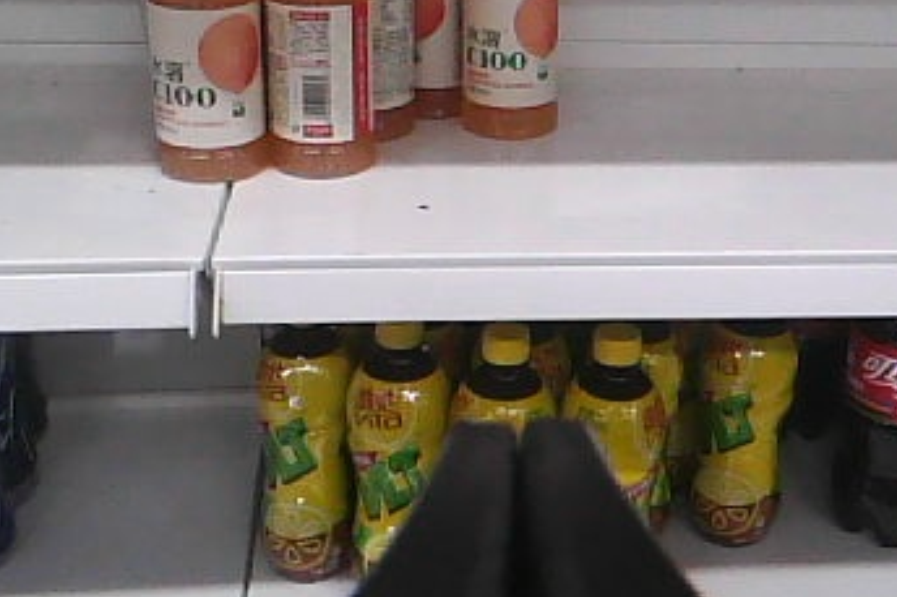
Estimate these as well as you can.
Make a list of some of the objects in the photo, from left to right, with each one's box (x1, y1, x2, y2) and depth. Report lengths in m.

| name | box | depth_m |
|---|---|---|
| yellow bottle | [258, 326, 352, 581] | 0.820 |
| yellow bottle | [347, 323, 451, 574] | 0.800 |
| yellow bottle | [451, 323, 555, 435] | 0.786 |
| yellow bottle | [563, 323, 668, 529] | 0.789 |
| yellow bottle | [691, 321, 798, 545] | 0.867 |

